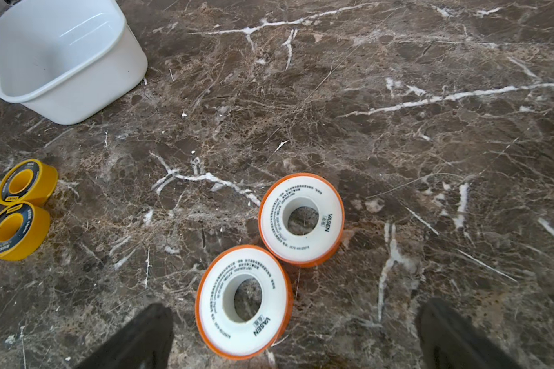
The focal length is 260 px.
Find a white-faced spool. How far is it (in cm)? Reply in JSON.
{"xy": [300, 190], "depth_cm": 22.8}
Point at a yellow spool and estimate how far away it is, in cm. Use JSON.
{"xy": [28, 183], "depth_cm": 29.6}
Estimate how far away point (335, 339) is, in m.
0.195
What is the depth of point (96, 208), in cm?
28.6
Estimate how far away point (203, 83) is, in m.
0.346
